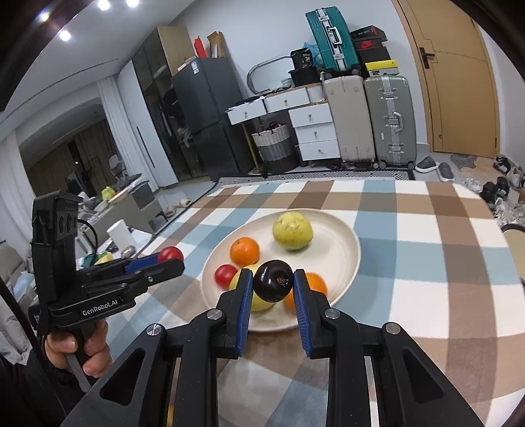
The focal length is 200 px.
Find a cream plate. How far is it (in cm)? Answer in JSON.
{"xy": [332, 255], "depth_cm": 24.1}
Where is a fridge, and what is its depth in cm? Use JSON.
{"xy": [206, 89], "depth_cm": 179.1}
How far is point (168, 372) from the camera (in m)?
0.055
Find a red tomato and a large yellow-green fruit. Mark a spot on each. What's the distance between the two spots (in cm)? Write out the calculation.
Red tomato: at (225, 272), depth: about 23.5 cm
Large yellow-green fruit: at (292, 230), depth: about 24.5 cm
Difference in the image plane: about 9.6 cm
Depth difference = 24.5 - 23.5 = 1.0 cm
Straight-line distance = sqrt(difference in the image plane^2 + depth difference^2) = sqrt(9.6^2 + 1.0^2) = 9.7 cm
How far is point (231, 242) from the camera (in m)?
0.304
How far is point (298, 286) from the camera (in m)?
0.103
